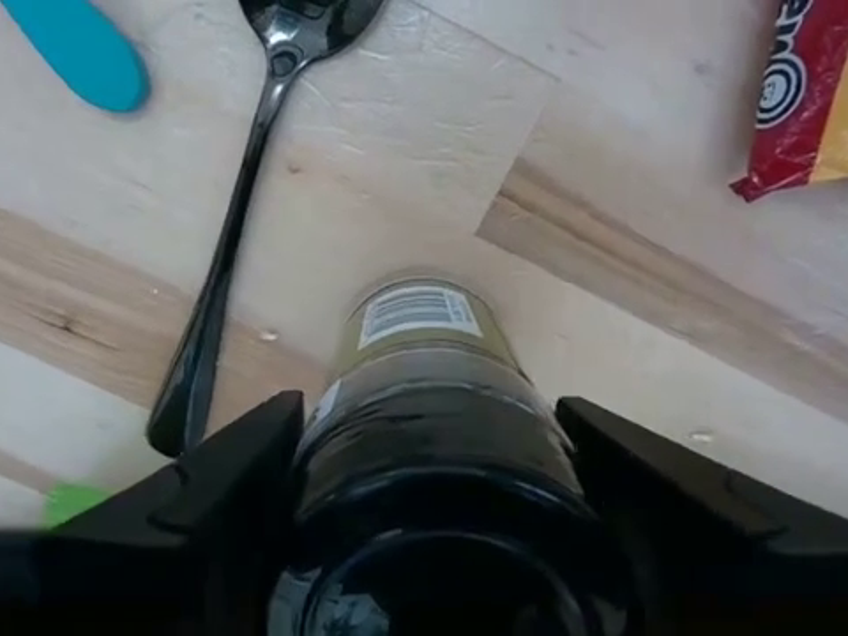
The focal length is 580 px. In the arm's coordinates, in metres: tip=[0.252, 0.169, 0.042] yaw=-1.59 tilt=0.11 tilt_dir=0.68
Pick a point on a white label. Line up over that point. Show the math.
White label: pixel (410, 308)
Where the gripper would land: (434, 419)
Error right in the picture ≈ -0.005 m
Error up in the picture ≈ 0.017 m
Picture right, in the arm's axes = (cos(yaw), sin(yaw)) = (cos(-1.59), sin(-1.59)) = (-0.019, -1.000)
Picture up, in the arm's axes = (-sin(yaw), cos(yaw)) = (1.000, -0.019)
Move = error right × picture right + error up × picture up = -0.005 × (-0.019, -1.000) + 0.017 × (1.000, -0.019) = (0.017, 0.005) m
New position = tip + move = (0.252, 0.169) + (0.017, 0.005) = (0.269, 0.174) m
Length of the move = √(0.017² + 0.005²) = 0.018 m
Lined up before the move (within 0.02 m)? 0.018 < 0.02, so yes
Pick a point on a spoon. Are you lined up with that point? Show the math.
Spoon: pixel (304, 29)
Where the gripper would land: (434, 419)
Error right in the picture ≈ -0.032 m
Error up in the picture ≈ 0.077 m
Picture right, in the arm's axes = (cos(yaw), sin(yaw)) = (cos(-1.59), sin(-1.59)) = (-0.019, -1.000)
Picture up, in the arm's axes = (-sin(yaw), cos(yaw)) = (1.000, -0.019)
Move = error right × picture right + error up × picture up = -0.032 × (-0.019, -1.000) + 0.077 × (1.000, -0.019) = (0.078, 0.031) m
New position = tip + move = (0.252, 0.169) + (0.078, 0.031) = (0.330, 0.200) m
Length of the move = √(0.078² + 0.031²) = 0.084 m
Lined up (within 0.02 m)? 0.084 ≥ 0.02, so no
